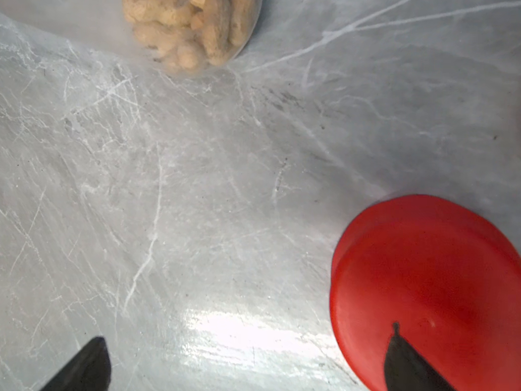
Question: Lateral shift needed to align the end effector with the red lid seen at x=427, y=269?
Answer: 59 millimetres right

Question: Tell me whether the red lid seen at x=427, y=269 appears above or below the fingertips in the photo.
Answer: above

